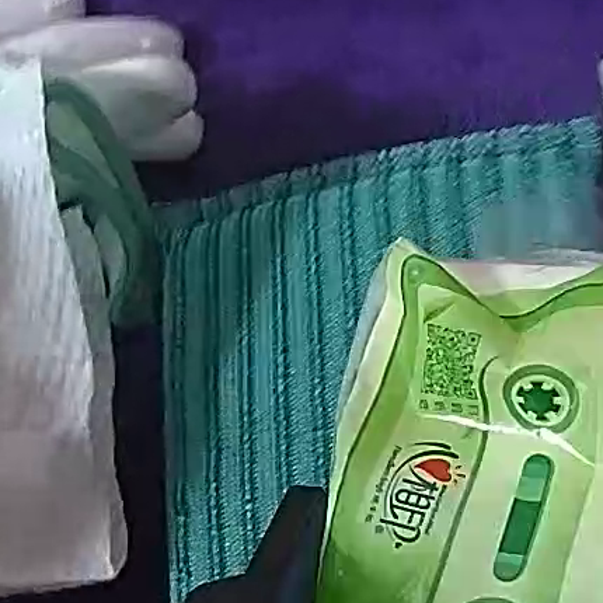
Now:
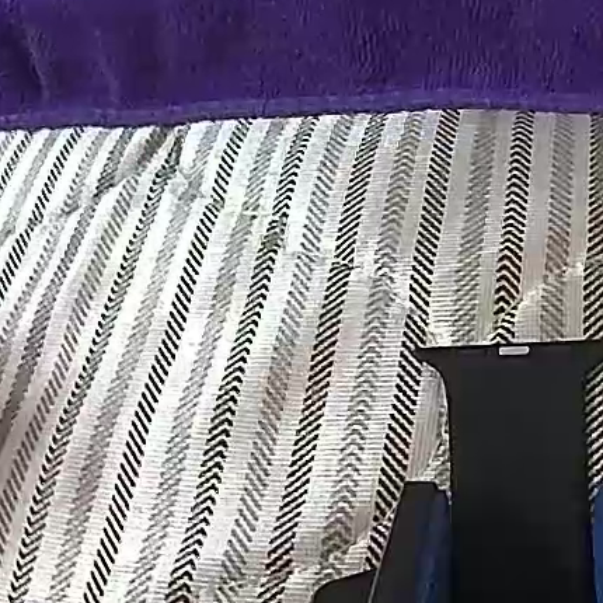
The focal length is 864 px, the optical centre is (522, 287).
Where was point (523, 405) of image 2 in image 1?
out of view
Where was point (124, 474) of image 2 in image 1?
out of view
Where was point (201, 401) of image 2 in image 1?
out of view
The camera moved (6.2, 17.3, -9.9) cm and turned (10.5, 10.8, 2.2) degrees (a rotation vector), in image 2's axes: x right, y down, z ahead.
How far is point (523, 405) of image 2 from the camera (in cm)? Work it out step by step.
Match in image 1: out of view, so can't triangulate
Estimated depth ≈ 13.8 cm
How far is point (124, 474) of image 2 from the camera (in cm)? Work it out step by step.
Match in image 1: out of view, so can't triangulate
Estimated depth ≈ 13.5 cm
